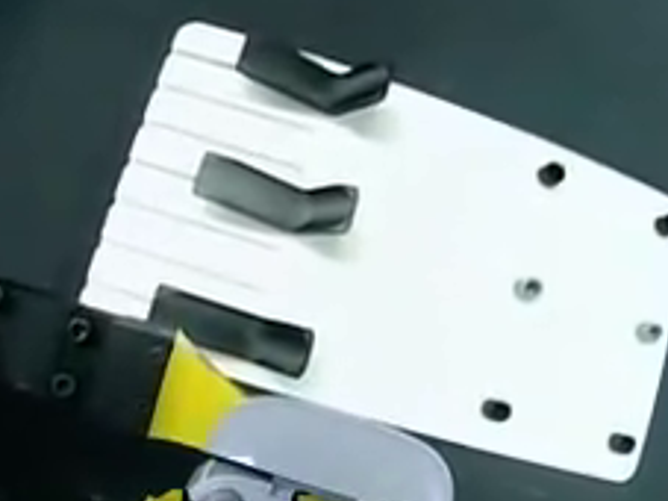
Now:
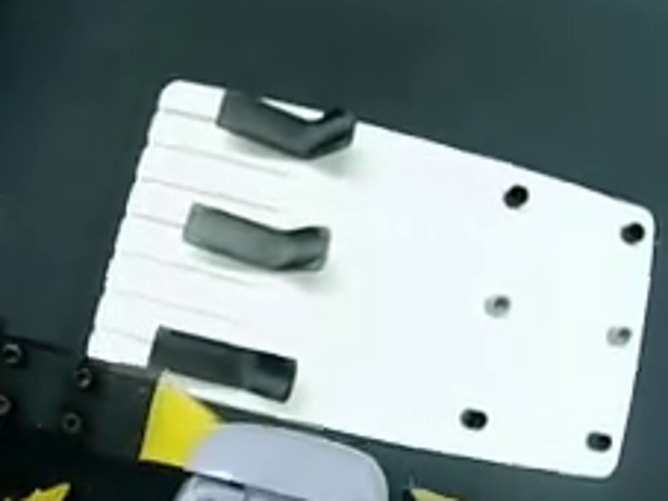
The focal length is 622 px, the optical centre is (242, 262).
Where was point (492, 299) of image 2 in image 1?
[523, 282]
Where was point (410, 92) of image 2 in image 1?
[438, 58]
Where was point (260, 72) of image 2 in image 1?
[280, 23]
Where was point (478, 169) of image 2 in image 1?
[513, 142]
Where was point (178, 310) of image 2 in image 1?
[181, 268]
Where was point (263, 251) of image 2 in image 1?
[281, 210]
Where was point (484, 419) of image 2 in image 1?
[506, 411]
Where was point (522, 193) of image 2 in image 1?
[558, 171]
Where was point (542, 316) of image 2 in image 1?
[574, 305]
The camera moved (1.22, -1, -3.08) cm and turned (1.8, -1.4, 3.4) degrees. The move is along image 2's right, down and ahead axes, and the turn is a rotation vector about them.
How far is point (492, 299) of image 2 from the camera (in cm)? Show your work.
In image 1: (523, 282)
Lens distortion: too large to triangulate
Depth by eye ≈ 30.6 cm
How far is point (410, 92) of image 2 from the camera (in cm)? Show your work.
In image 1: (438, 58)
Lens distortion: too large to triangulate
Depth by eye ≈ 33.6 cm
